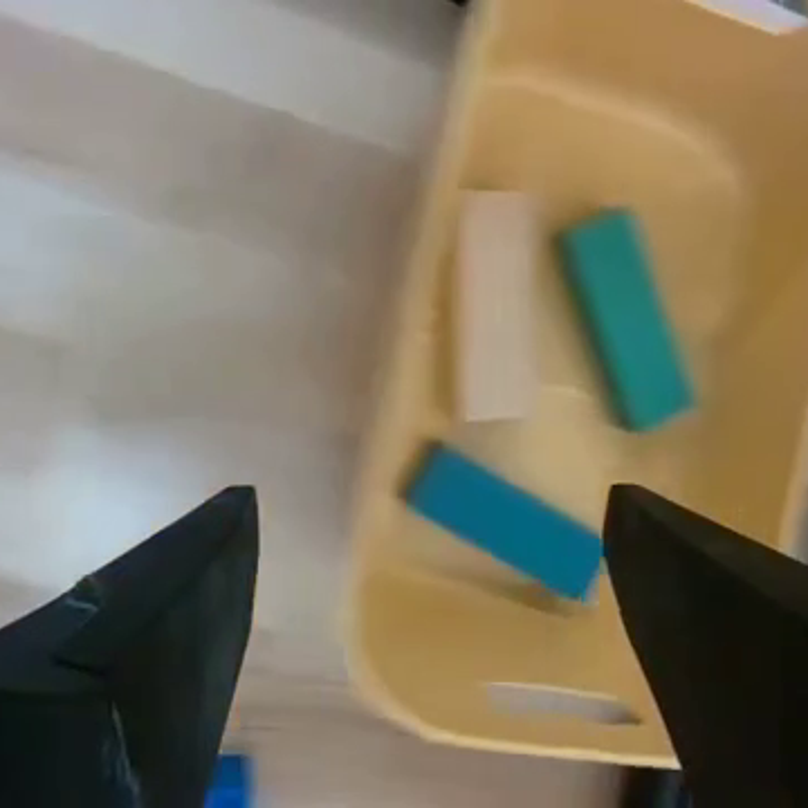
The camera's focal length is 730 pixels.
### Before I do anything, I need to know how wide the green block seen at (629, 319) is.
~0.028 metres

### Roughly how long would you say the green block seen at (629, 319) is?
~0.074 metres

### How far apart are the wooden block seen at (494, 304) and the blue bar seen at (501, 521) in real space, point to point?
~0.071 metres

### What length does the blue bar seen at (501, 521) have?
~0.072 metres

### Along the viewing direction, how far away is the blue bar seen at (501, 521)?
~0.238 metres

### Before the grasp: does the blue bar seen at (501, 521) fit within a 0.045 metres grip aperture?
Yes

